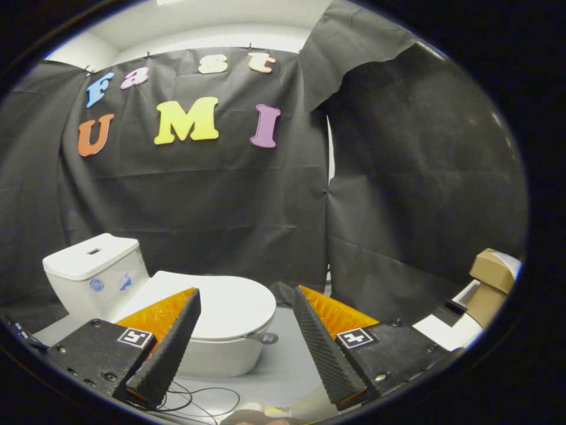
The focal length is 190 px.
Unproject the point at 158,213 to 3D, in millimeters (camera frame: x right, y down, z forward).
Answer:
(-756, 4, 983)

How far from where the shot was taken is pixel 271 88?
967 millimetres

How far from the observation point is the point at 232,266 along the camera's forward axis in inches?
45.87

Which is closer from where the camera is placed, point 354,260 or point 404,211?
point 404,211

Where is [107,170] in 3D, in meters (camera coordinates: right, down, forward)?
(-1.145, -0.337, 0.824)

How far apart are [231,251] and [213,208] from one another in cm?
33.0

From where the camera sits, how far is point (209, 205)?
3.451 feet

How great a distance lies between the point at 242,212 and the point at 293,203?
306 millimetres

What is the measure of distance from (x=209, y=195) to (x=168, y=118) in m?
0.63

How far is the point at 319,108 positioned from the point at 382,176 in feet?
2.06

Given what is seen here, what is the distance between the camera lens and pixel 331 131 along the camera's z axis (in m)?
0.96

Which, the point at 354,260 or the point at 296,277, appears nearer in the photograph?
the point at 354,260

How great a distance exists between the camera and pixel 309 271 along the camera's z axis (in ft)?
3.81

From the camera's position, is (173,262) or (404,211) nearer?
(404,211)

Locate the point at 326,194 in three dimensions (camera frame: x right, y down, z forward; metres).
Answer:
(0.248, -0.116, 1.057)

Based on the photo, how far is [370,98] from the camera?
21.73 inches

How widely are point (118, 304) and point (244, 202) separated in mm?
900

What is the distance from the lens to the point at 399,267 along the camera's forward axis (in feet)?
1.90

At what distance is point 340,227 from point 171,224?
0.98m

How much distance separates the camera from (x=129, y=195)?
910 millimetres

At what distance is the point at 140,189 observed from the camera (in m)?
0.92
